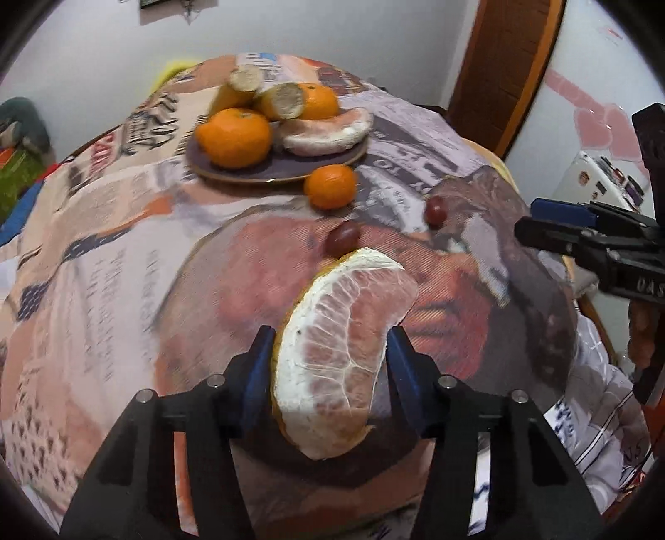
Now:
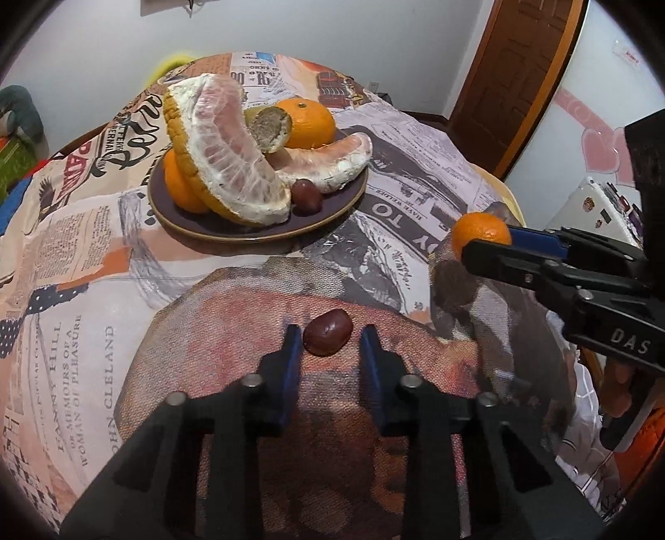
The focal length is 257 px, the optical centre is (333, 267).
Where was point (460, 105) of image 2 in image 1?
[457, 96]
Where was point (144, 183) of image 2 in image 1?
[177, 154]
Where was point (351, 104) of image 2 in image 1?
[350, 92]
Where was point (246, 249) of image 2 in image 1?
[274, 192]
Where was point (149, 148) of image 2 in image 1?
[172, 134]
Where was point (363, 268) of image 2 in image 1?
[368, 202]
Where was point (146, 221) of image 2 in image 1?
[183, 179]
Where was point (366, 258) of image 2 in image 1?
[371, 195]
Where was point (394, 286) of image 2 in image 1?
[395, 214]
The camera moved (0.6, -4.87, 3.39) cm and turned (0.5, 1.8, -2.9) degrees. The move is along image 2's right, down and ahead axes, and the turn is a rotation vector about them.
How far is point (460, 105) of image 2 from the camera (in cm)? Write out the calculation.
Match in image 1: (457, 96)
Lens distortion: too large to triangulate
Estimated depth ≈ 166.6 cm
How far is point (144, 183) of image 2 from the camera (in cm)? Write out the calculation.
Match in image 1: (177, 154)
Lens distortion: too large to triangulate
Estimated depth ≈ 17.3 cm
